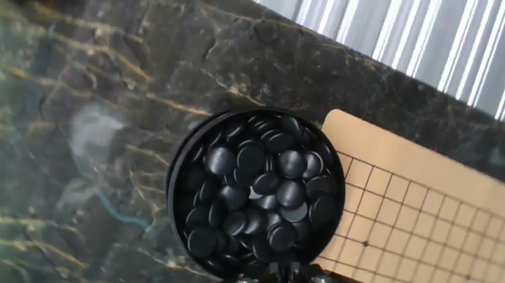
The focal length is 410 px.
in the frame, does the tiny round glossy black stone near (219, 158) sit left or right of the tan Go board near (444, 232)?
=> left
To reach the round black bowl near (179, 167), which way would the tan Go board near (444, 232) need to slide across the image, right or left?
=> left
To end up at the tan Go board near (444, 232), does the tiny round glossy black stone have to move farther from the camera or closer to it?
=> farther
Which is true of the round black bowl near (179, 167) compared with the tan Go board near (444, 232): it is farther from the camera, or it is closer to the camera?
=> closer
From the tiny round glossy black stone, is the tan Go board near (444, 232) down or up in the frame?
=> down
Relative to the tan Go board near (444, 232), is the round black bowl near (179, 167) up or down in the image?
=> up
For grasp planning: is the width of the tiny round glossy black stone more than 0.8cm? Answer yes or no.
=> yes
